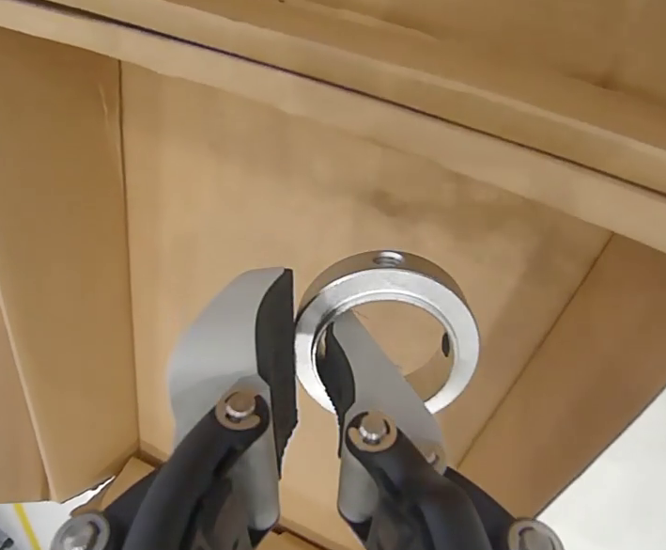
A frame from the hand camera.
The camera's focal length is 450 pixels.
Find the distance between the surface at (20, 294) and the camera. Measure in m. Around 0.200 m.
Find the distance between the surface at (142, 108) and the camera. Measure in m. Around 0.197 m.
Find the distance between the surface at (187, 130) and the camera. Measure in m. Around 0.193 m.
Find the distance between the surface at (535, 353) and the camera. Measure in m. Around 0.180 m.
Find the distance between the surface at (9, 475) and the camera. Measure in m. Around 0.303 m.
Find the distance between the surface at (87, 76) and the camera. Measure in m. Around 0.181 m.
